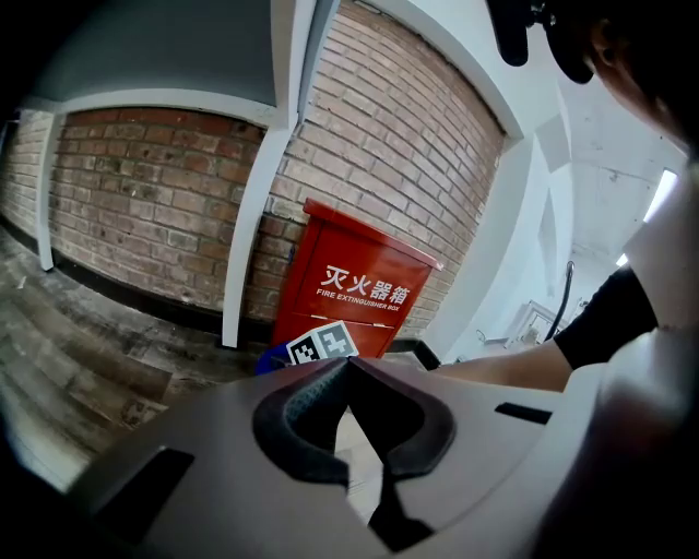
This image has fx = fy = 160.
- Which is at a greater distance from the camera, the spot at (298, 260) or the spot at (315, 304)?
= spot at (315, 304)
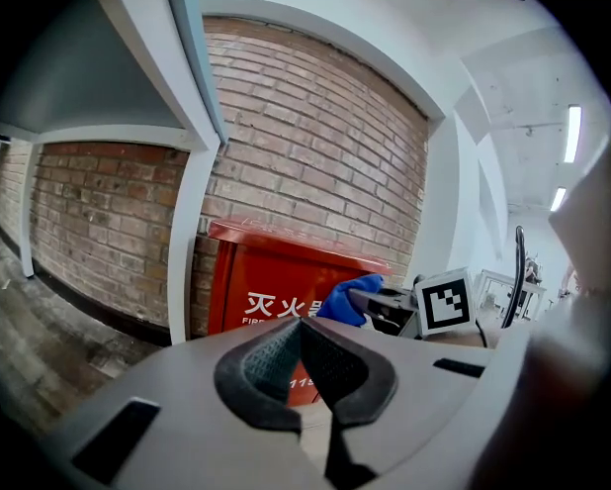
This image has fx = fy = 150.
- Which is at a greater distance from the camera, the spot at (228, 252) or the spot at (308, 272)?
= spot at (308, 272)
